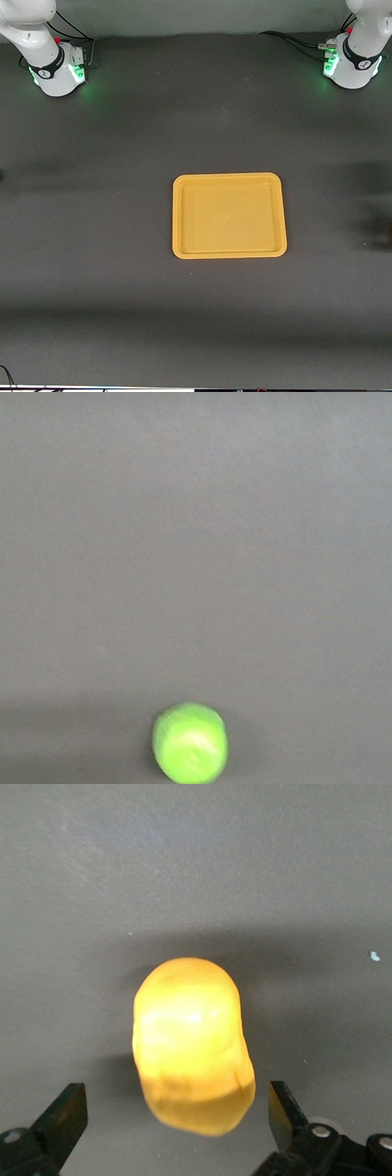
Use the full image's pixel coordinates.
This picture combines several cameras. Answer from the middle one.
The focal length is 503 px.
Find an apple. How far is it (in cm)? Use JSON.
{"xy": [189, 744], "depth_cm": 46.4}
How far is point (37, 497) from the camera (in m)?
0.48
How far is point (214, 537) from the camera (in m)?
0.49
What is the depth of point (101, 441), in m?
0.47
